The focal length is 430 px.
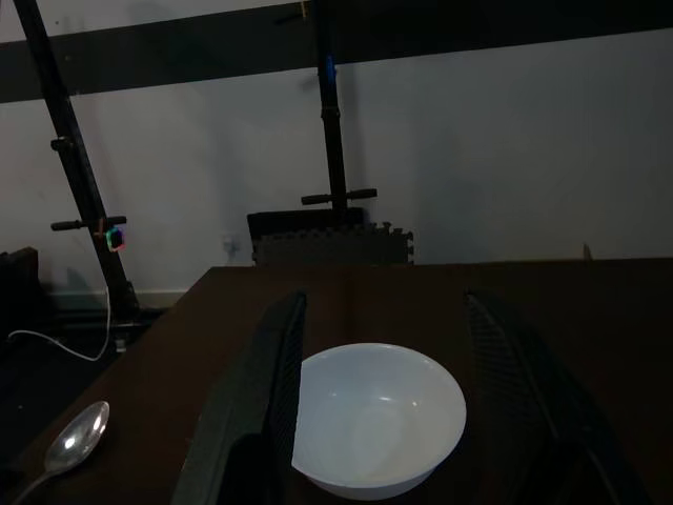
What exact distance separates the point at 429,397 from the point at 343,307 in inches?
7.65

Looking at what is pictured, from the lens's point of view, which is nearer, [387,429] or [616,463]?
[616,463]

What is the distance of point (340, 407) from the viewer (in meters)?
0.339

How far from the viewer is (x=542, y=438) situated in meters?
0.069

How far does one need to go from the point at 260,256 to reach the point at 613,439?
1.345 m

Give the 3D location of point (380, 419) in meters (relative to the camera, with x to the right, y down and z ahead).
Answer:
(0.030, 0.134, 0.329)

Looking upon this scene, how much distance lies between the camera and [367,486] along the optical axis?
254mm

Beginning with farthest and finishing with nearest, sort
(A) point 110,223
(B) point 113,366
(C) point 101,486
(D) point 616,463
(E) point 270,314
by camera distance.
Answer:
(A) point 110,223 → (B) point 113,366 → (C) point 101,486 → (E) point 270,314 → (D) point 616,463

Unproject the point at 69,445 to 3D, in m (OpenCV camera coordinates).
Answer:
(-0.213, 0.157, 0.330)

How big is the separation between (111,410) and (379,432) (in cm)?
23.7

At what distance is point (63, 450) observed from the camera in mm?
328

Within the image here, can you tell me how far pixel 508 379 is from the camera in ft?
0.266

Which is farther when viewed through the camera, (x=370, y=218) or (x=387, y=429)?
(x=370, y=218)

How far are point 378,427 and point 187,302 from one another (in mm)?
333

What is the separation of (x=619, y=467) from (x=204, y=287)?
0.583 m

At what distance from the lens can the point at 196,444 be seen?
0.211 ft

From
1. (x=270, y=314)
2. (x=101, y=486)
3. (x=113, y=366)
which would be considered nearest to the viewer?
(x=270, y=314)

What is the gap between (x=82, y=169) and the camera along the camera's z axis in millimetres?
1299

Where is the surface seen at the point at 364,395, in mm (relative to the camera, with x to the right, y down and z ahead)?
(19, 121, 344)

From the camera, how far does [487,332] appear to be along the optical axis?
0.092 meters

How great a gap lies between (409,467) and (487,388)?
229mm

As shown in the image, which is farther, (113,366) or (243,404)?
(113,366)

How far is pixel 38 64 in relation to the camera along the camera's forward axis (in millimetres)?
1189
